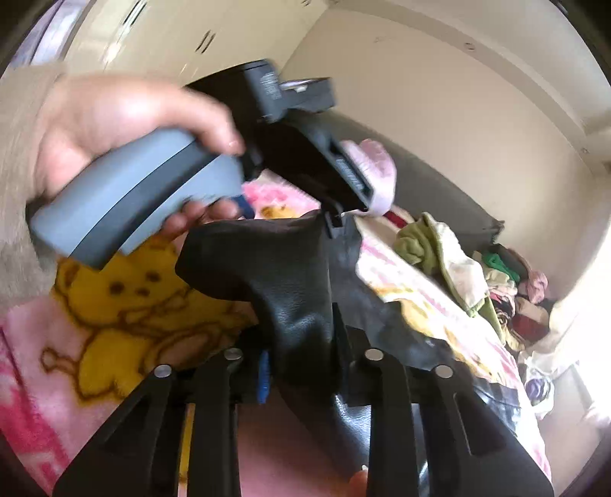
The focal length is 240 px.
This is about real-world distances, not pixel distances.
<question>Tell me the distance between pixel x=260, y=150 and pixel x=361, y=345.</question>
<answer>4.7 inches.</answer>
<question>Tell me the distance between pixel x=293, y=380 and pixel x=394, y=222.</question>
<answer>65.6 inches.</answer>
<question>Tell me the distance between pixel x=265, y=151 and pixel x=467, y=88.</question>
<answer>106.4 inches.</answer>
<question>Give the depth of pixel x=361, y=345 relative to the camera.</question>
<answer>3.4 inches.</answer>
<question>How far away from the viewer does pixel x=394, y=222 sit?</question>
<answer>63.0 inches.</answer>
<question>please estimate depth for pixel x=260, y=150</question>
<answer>5.3 inches.</answer>
